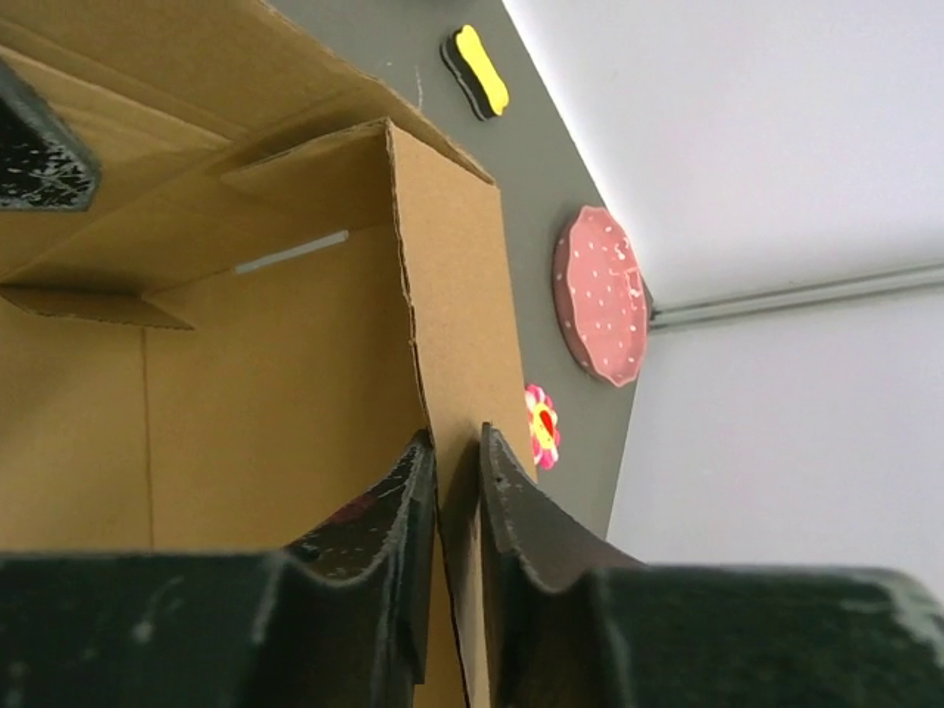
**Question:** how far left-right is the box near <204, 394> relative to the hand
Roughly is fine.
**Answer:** Roughly 10 cm left for the box near <204, 394>.

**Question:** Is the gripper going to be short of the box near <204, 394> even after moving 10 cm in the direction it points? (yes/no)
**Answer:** no

